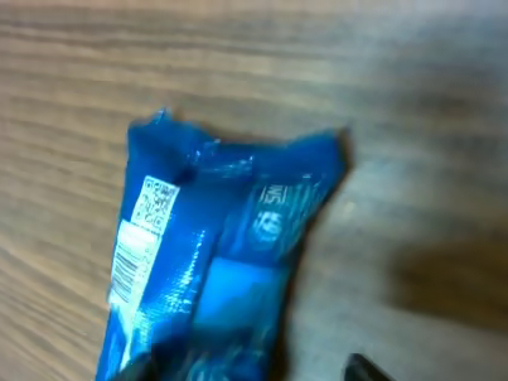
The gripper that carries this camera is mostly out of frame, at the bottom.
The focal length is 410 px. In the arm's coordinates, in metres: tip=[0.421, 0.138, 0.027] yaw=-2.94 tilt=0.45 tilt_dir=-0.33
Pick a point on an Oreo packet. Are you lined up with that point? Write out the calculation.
Oreo packet: pixel (222, 197)
Where the gripper would land: (265, 351)
Offset right in the image ≈ -0.012 m
Offset up in the image ≈ 0.040 m
Image right, in the arm's axes = (cos(yaw), sin(yaw)) = (cos(-2.94), sin(-2.94)) = (-0.980, -0.200)
Image up, in the arm's axes = (-sin(yaw), cos(yaw)) = (0.200, -0.980)
Move = offset right × image right + offset up × image up = -0.012 × (-0.980, -0.200) + 0.040 × (0.200, -0.980) = (0.020, -0.037) m
Target = tip + move = (0.421, 0.138) + (0.020, -0.037) = (0.441, 0.101) m
Distance to move = √(0.020² + (-0.037)²) = 0.042 m
Lined up (within 0.02 m)? 0.042 ≥ 0.02, so no
